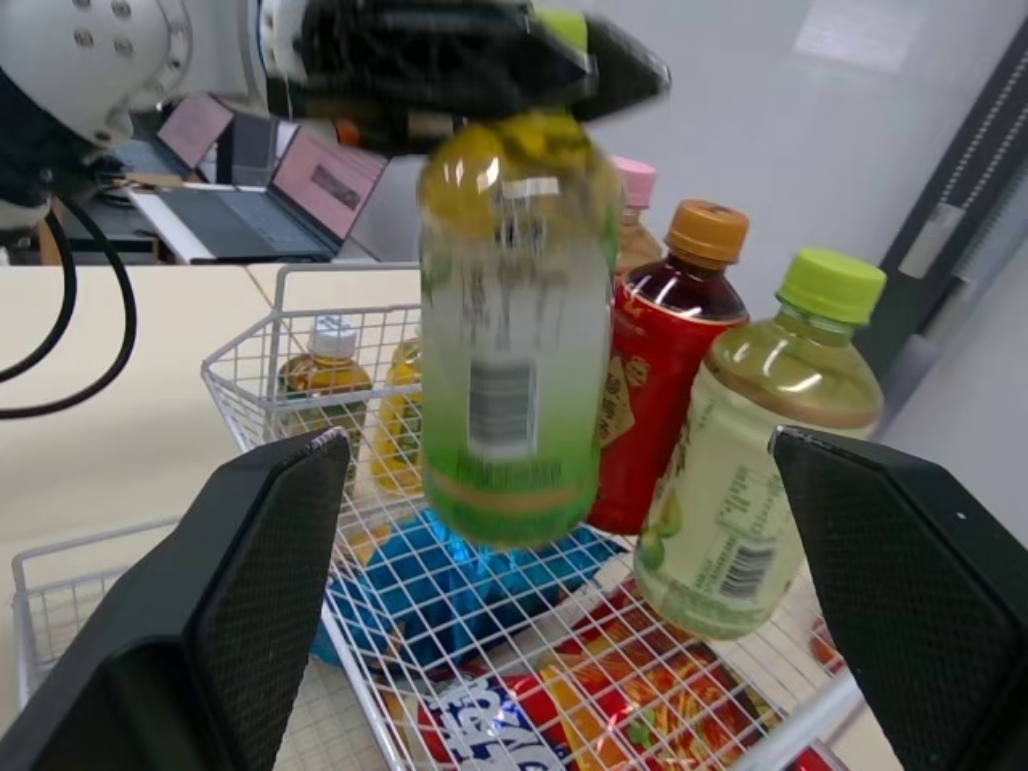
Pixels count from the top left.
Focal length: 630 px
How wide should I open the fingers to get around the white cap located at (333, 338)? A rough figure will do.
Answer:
3 centimeters
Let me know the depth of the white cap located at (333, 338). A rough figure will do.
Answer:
41 centimeters
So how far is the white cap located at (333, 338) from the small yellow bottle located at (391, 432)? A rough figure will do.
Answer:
8 centimeters
